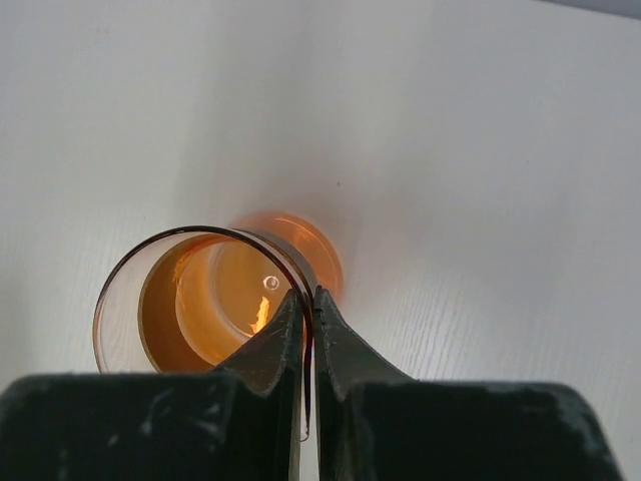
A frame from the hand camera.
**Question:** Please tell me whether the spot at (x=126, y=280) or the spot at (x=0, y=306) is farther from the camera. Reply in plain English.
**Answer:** It's the spot at (x=0, y=306).

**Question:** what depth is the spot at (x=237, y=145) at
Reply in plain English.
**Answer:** I'd say 24.7 centimeters.

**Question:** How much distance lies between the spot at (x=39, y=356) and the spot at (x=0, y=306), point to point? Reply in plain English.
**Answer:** I get 4.3 centimeters.

